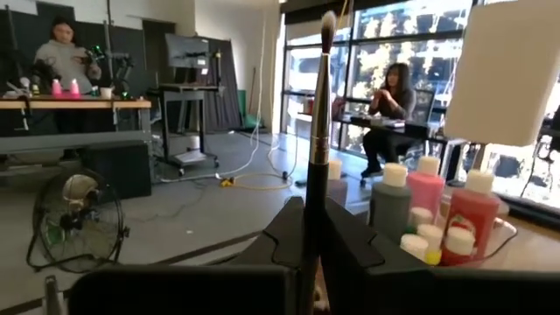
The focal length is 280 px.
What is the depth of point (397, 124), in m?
2.263
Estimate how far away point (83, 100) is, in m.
2.314
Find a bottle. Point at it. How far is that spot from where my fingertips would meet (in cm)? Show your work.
Where the fingertips would meet: at (308, 209), depth: about 11.0 cm
Bottle: at (389, 201), depth: about 33.7 cm
Forward = object depth - fingertip depth = 33.7 - 11.0 = 22.7 cm
Right of the fingertips: about 11.8 cm
Down from the fingertips: about 3.0 cm
Distance = sqrt(forward^2 + right^2 + down^2) = sqrt(22.7^2 + 11.8^2 + 3.0^2) = 25.8 cm
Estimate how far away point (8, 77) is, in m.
2.702
